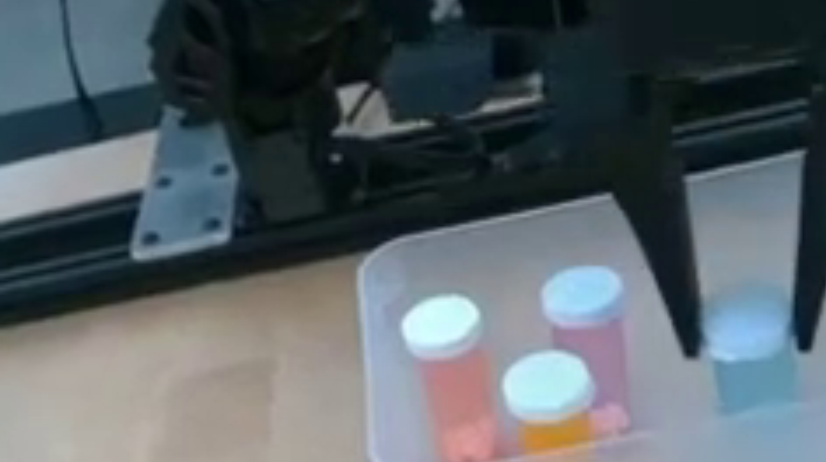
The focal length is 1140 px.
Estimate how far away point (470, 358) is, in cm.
37.1
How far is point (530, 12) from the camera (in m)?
0.904
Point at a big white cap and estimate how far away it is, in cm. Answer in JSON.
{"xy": [582, 299], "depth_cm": 36.4}
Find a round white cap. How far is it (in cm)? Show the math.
Location: (551, 379)
Edge pixels: (502, 386), (593, 386)
Size in pixels = 593 - 502 = 91 px
Physical size ≈ 2.7 cm
Depth = focal length · physical size / size in pixels = 1140 · 2.7 / 91 = 33.8 cm
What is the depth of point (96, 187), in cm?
64.1
